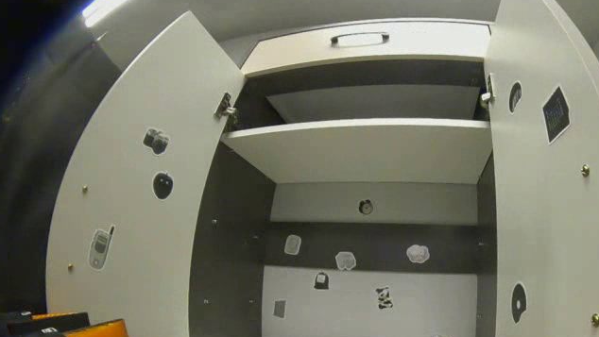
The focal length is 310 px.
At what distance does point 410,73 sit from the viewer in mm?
531

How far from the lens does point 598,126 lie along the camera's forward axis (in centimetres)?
10.6

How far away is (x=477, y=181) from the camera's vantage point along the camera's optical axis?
2.005ft

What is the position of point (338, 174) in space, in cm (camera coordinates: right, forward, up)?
(9.0, 69.5, -1.5)

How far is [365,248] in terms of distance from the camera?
2.232 feet

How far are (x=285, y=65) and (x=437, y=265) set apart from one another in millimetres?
604

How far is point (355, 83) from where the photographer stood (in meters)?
0.601

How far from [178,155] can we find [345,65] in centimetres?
34.3

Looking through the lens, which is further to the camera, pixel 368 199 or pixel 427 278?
pixel 368 199

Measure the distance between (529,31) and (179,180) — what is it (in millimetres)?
505

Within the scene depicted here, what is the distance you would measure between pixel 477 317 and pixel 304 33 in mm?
838

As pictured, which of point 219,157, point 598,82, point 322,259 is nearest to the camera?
point 598,82

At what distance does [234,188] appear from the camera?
2.021 ft

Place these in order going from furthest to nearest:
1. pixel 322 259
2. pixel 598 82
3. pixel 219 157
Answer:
pixel 322 259 > pixel 219 157 > pixel 598 82

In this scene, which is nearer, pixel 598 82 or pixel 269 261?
pixel 598 82

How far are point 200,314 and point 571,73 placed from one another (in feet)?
1.985

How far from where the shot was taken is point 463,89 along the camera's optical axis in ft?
1.749

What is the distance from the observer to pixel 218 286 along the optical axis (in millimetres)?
528

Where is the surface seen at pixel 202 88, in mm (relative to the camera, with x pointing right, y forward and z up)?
(-184, 504, 168)

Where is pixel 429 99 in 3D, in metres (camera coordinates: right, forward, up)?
(0.259, 0.595, 0.180)

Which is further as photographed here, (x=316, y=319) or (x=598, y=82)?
(x=316, y=319)

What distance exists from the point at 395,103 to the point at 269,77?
0.925 ft

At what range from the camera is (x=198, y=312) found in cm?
45.5
